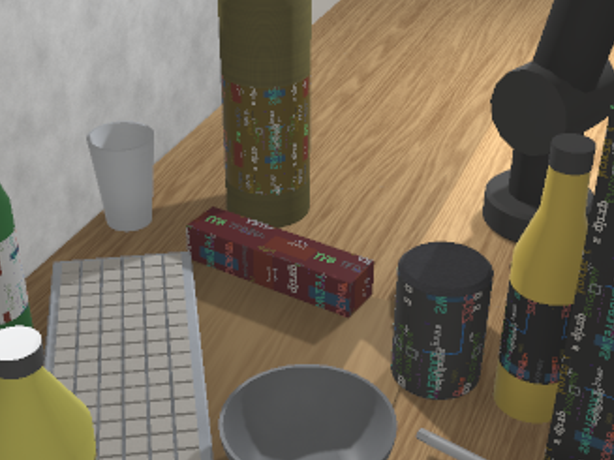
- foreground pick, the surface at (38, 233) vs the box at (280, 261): the box at (280, 261)
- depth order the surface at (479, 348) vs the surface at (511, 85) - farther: the surface at (511, 85)
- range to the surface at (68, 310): 35.1 inches
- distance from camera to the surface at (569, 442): 28.5 inches
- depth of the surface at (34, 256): 50.7 inches
